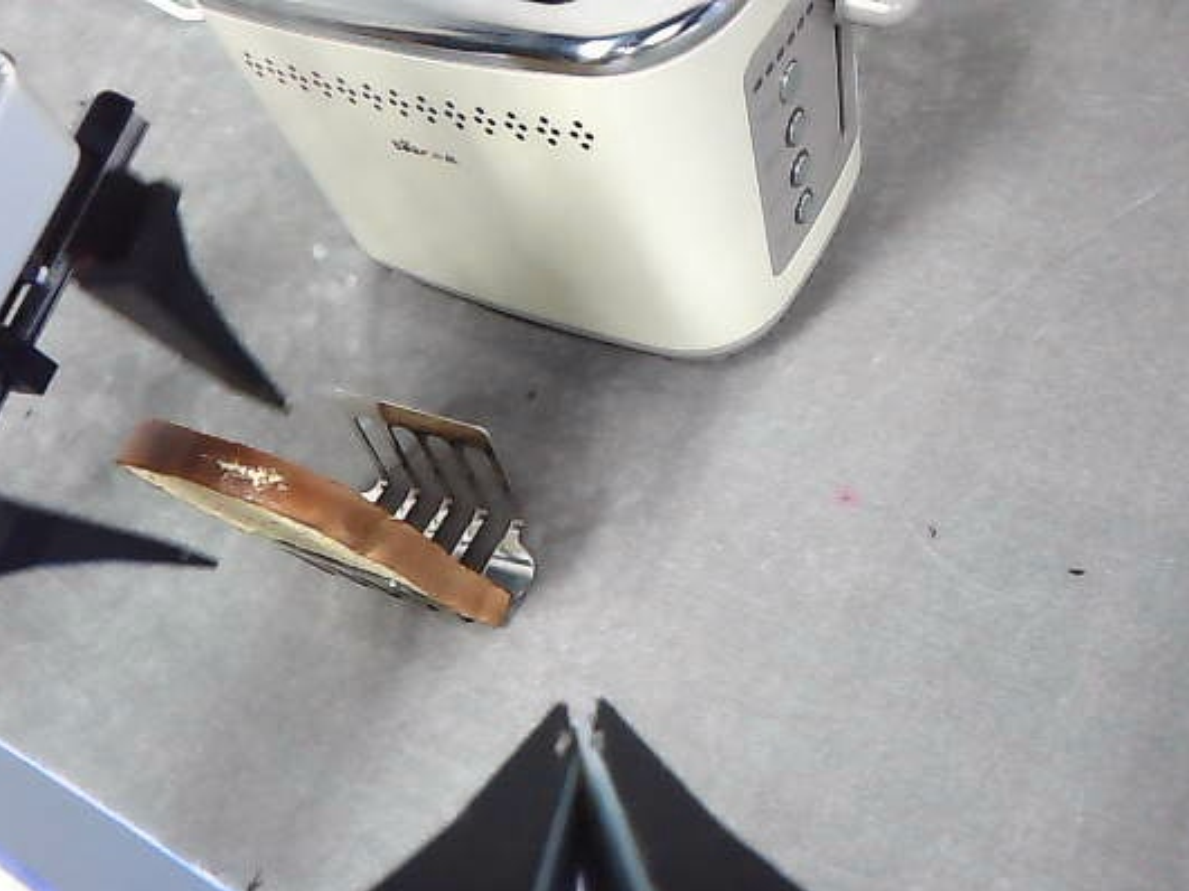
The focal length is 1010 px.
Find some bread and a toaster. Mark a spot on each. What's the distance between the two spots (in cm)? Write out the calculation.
Bread: pixel (263, 493), depth ≈ 32.5 cm
Toaster: pixel (625, 173), depth ≈ 35.5 cm
Gap across the image ≈ 16.4 cm
Depth gap = 35.5 − 32.5 = 3.0 cm
Total distance = √(gap across the image² + depth gap²) = √(16.4² + 3.0²) = 16.7 cm
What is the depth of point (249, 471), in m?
0.325
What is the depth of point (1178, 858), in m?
0.336
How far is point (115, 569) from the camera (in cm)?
51.1
